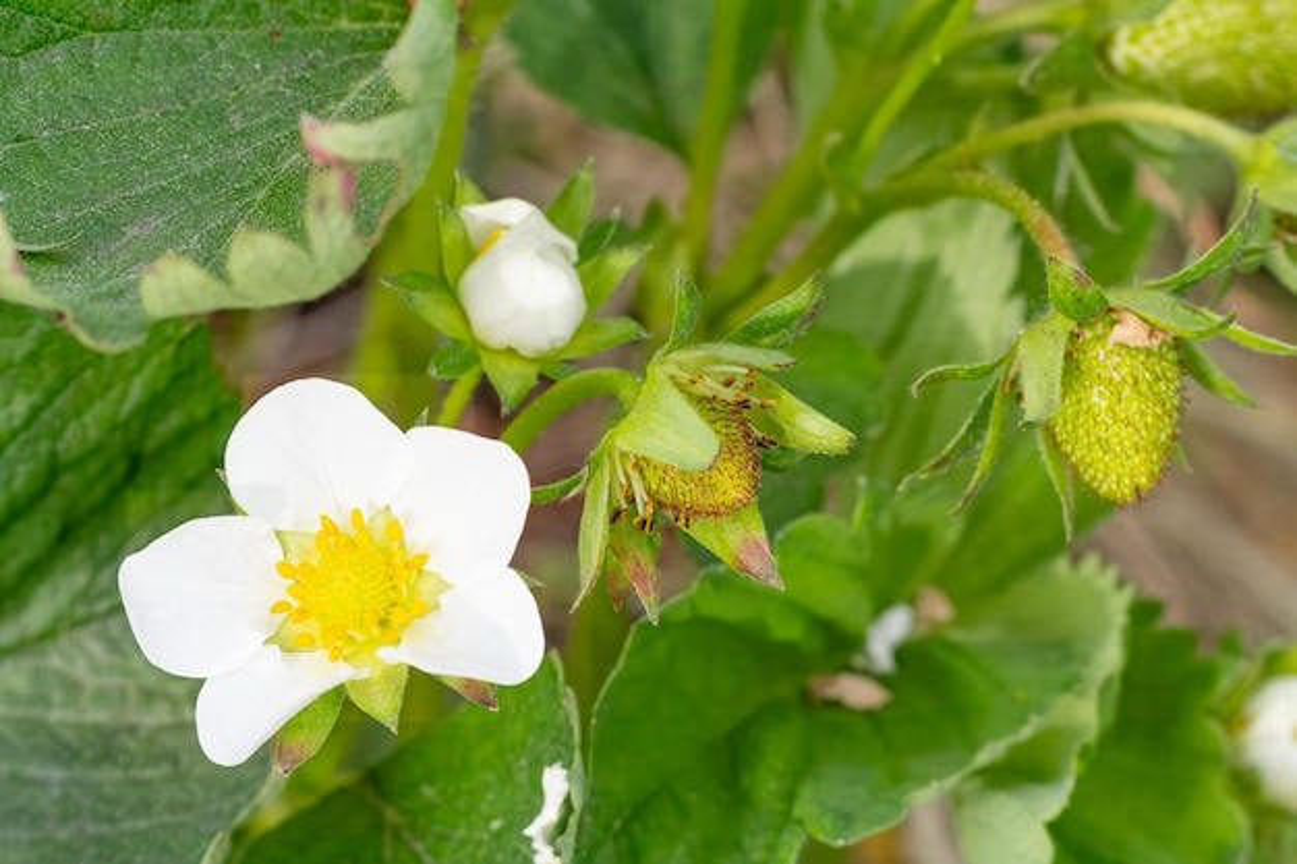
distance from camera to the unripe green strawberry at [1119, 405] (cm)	17.8
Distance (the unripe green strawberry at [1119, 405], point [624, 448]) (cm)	3.6
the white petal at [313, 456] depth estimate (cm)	17.6
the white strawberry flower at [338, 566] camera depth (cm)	17.8
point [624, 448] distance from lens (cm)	17.2
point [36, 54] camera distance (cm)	18.5
